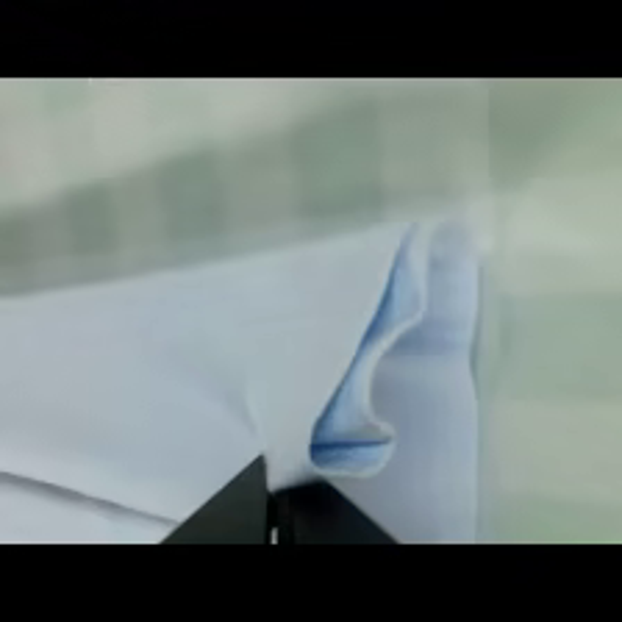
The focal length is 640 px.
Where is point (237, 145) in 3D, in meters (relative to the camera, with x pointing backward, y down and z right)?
(-0.271, -0.085, -0.014)

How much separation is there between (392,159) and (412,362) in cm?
7.7

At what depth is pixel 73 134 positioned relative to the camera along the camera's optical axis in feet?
1.081

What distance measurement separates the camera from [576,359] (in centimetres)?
21.5

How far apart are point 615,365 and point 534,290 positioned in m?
0.035

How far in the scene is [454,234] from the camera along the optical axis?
226mm

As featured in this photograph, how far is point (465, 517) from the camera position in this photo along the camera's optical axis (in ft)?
0.836

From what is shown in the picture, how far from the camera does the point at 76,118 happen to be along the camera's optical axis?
1.066ft

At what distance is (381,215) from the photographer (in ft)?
0.792

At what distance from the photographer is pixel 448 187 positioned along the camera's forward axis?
224mm

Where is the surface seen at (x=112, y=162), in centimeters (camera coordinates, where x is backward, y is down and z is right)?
(-31.9, -9.2, -7.9)

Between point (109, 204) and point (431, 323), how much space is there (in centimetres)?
18.1

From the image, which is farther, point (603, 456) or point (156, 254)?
point (156, 254)

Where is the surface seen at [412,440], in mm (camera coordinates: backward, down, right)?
(-256, 38, 57)

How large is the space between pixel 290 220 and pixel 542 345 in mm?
111

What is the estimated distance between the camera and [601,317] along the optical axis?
20.7 cm

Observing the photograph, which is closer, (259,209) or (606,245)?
(606,245)

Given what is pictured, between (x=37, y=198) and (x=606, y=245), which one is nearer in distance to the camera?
(x=606, y=245)

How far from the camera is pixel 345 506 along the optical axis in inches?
5.95

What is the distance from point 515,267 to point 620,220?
34mm

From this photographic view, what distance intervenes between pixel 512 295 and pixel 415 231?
0.136 ft
